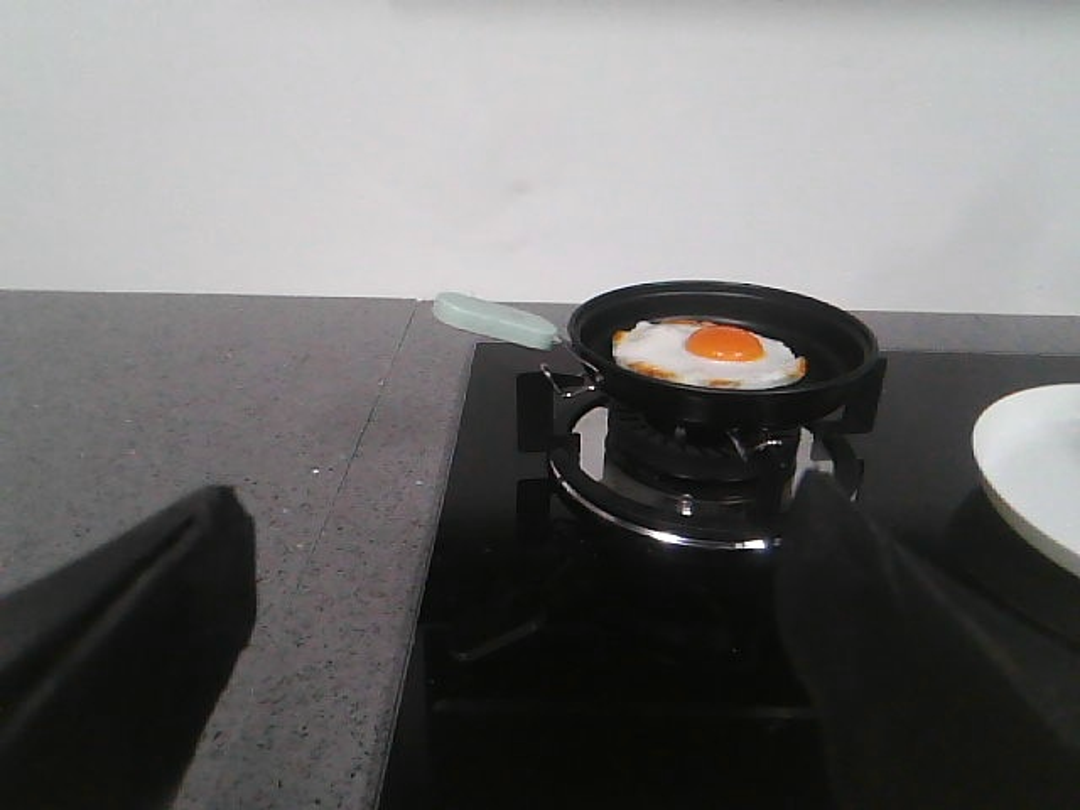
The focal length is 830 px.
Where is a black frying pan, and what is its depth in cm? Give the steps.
Pixel: (837, 345)
Opposite edges: (576, 354), (878, 354)
Apparent span = 878 - 576 = 302 px
Actual span ≈ 15.7 cm
Distance = focal length * actual span / apparent span = 830 * 15.7 / 302 = 43.1 cm
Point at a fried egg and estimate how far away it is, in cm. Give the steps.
Pixel: (692, 353)
Opposite edges: (612, 342), (805, 366)
Apparent span = sqrt((805 - 612)^2 + (366 - 342)^2) = 194 px
Actual span ≈ 10.7 cm
Distance = focal length * actual span / apparent span = 830 * 10.7 / 194 = 45.8 cm
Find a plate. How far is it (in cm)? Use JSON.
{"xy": [1025, 437], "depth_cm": 48.0}
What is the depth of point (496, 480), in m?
0.48
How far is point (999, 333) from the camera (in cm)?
70.0
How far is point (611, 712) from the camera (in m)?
0.33
